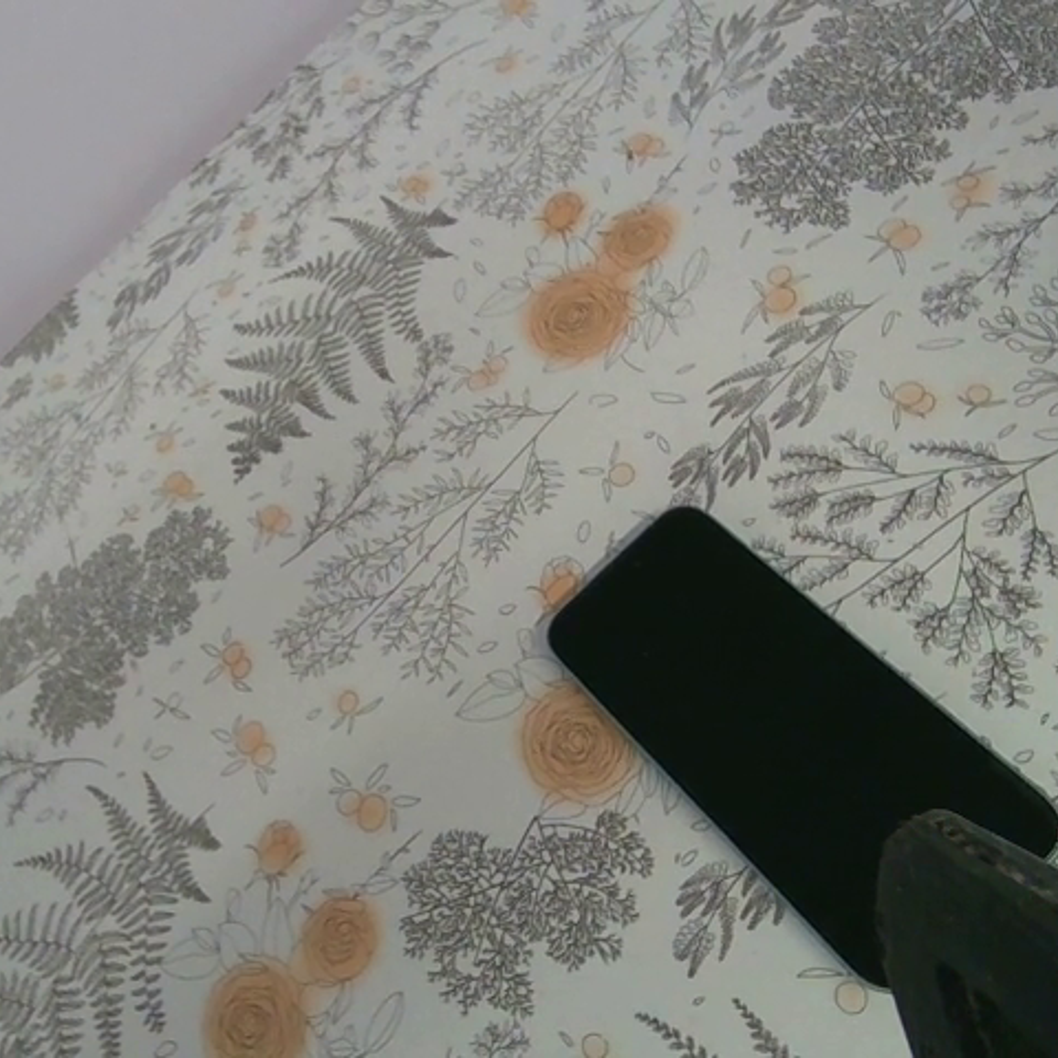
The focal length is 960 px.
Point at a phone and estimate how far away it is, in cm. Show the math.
Pixel: (796, 737)
Opposite edges: (710, 819), (878, 659)
Apparent size = sqrt((878 - 710)^2 + (819 - 659)^2) = 232 px
Physical size ≈ 6.9 cm
Depth = focal length * physical size / apparent size = 960 * 6.9 / 232 = 28.6 cm
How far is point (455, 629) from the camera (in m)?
0.352
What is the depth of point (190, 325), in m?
0.482
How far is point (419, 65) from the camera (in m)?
0.494
